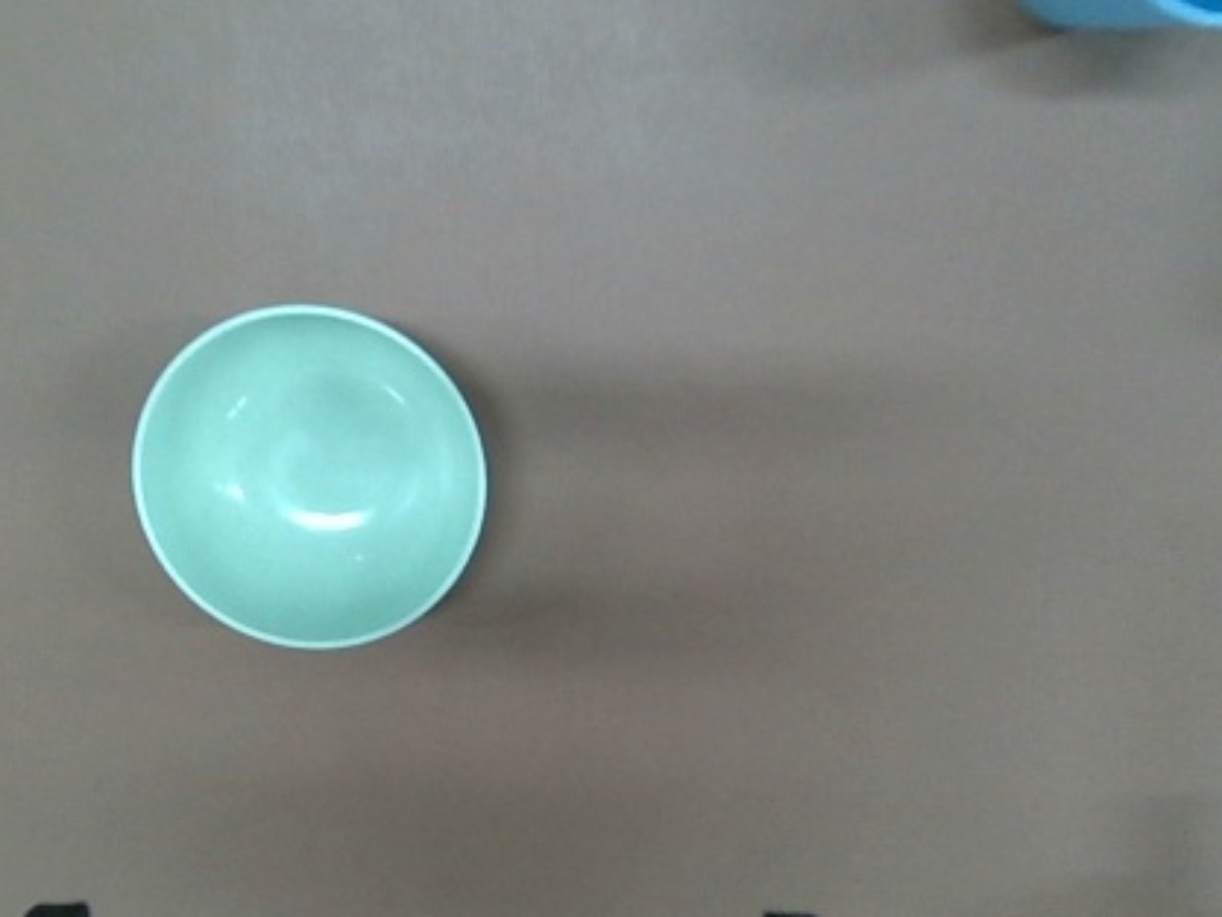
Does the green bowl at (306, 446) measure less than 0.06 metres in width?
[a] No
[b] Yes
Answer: a
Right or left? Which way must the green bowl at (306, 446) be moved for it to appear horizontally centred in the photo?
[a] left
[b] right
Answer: b
